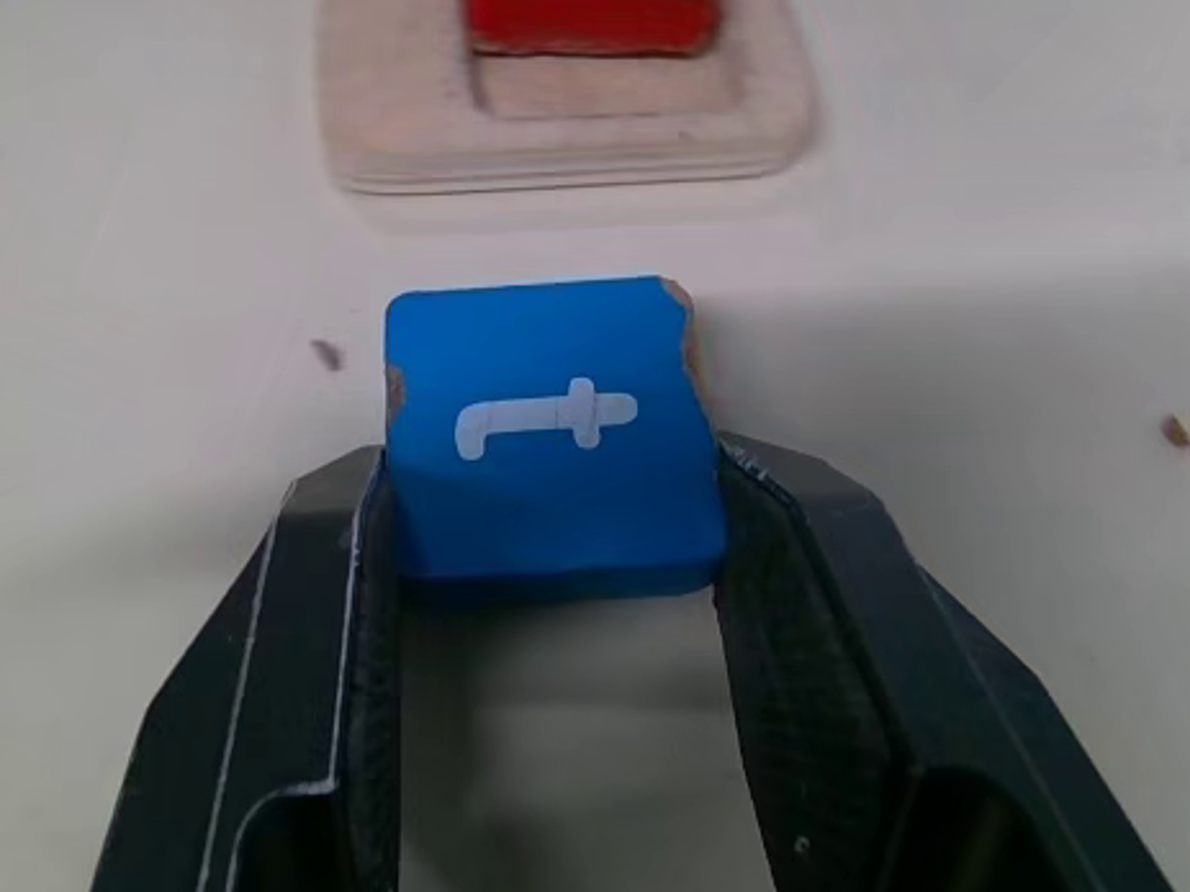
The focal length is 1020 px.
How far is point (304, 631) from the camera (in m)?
0.068
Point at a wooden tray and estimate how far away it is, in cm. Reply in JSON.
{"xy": [425, 114], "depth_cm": 12.3}
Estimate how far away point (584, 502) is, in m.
0.092
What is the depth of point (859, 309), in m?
0.119
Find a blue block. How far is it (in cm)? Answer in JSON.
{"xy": [551, 435], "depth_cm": 9.5}
